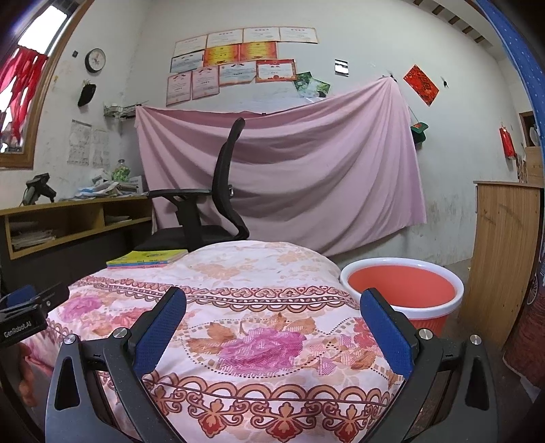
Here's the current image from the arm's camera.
checking depth order, the surface at <371, 188> or the surface at <203, 320> nearer the camera?
Options: the surface at <371, 188> | the surface at <203, 320>
the surface at <203, 320>
please estimate depth for the surface at <278, 89>
Options: 311 centimeters | 119 centimeters | 73 centimeters | 192 centimeters
119 centimeters
What is the depth value of the surface at <339, 233>?
Options: 57 centimeters | 125 centimeters | 26 centimeters
125 centimeters
